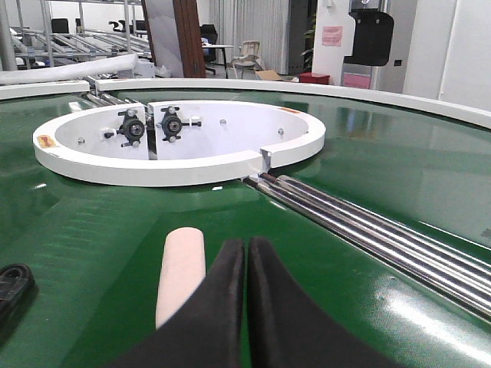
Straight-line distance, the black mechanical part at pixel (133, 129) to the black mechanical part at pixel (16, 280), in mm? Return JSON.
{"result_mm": 716}
